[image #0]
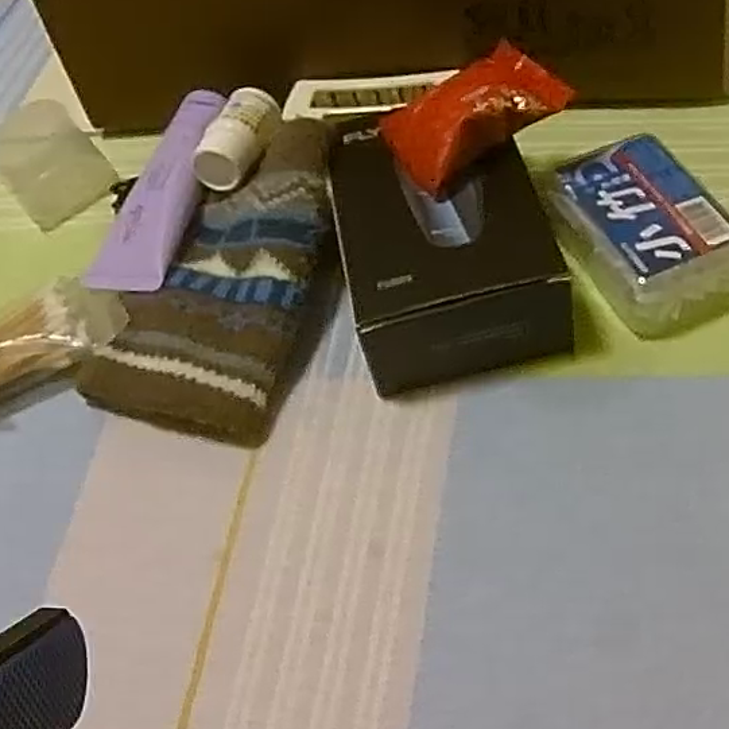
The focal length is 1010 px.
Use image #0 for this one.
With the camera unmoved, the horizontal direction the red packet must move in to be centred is left.
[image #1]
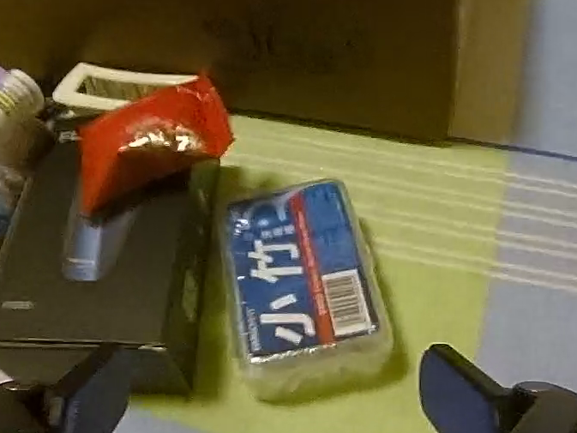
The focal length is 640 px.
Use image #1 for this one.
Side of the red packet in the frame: left.
